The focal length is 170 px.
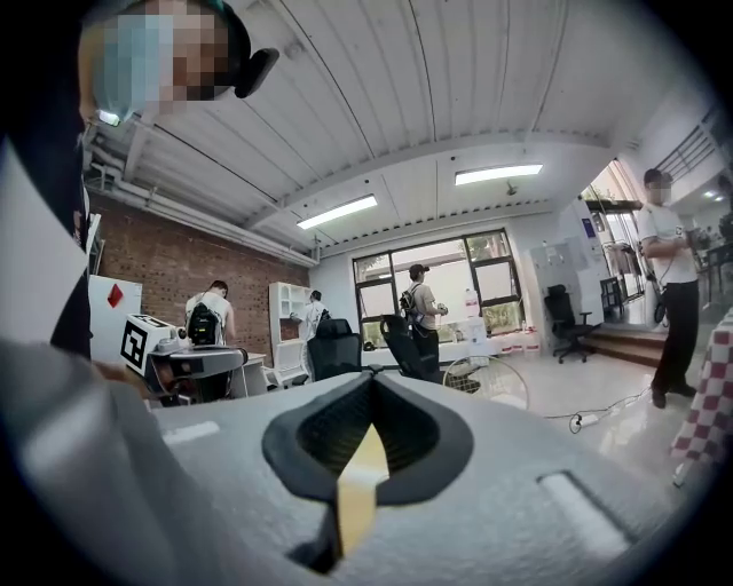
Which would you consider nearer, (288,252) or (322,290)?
(288,252)

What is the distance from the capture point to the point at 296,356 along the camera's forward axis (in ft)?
8.20

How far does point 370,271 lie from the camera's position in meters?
4.38

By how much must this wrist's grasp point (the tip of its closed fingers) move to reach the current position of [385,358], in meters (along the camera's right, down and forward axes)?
(0.347, 1.499, 3.563)

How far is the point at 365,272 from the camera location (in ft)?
14.51

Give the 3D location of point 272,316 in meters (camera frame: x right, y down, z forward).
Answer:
(-2.001, 0.564, 3.238)

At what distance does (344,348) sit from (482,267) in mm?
3517

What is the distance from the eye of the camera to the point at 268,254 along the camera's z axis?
3.47 m

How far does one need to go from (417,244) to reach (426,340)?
8.805 feet

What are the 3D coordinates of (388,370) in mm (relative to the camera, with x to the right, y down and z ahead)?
(413, 1793, 3587)

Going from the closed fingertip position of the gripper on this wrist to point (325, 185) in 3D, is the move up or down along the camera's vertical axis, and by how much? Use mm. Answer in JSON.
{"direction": "up", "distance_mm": 1474}

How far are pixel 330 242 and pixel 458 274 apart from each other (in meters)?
3.18

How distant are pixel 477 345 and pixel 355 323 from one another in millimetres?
2663

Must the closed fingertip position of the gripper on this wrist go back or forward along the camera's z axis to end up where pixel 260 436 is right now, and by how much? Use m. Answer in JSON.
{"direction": "back", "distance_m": 0.065}

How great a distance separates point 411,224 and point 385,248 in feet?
2.81

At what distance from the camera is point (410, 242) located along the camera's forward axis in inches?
156.42

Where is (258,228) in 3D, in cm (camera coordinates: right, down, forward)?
(-225.1, -122.2, 303.4)

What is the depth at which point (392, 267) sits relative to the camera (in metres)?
4.19

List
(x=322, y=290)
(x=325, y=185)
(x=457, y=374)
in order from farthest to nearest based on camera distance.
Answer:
1. (x=322, y=290)
2. (x=325, y=185)
3. (x=457, y=374)

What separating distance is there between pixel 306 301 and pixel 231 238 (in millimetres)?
2185

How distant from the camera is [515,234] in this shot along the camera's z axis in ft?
10.00

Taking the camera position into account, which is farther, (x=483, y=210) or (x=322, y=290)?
(x=322, y=290)

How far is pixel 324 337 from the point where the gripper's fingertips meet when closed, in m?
1.72

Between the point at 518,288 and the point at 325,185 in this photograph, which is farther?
the point at 518,288

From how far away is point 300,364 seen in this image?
8.401ft

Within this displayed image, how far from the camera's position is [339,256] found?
4.50 m

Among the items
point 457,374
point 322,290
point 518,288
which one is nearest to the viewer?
point 457,374
